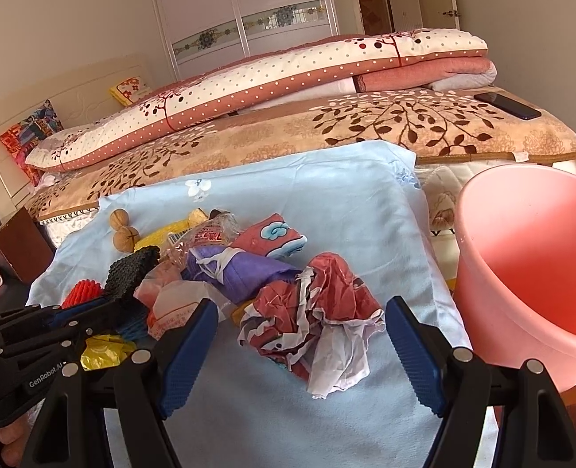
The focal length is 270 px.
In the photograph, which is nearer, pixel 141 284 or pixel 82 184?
pixel 141 284

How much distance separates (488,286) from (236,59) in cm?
283.5

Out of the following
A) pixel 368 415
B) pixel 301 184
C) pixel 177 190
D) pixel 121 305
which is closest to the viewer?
pixel 368 415

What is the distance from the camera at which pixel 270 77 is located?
0.56m

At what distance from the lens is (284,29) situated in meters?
2.01

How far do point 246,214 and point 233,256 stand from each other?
0.404 feet

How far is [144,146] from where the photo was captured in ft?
2.33

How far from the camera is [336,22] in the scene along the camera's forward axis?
6.196ft

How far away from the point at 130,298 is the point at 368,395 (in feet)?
0.56

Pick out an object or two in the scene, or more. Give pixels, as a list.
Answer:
- pink bucket (571, 284)

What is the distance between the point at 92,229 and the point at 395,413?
461 millimetres

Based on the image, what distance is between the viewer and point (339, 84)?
1.844 ft

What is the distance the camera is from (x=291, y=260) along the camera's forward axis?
235 millimetres

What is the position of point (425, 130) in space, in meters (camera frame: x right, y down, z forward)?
(0.216, -0.164, 0.372)

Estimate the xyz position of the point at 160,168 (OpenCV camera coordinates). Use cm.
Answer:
(-26.7, -13.4, 51.3)

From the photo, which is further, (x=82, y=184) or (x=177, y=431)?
(x=82, y=184)

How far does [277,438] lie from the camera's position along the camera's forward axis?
0.12 meters

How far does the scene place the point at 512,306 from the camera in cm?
10.7
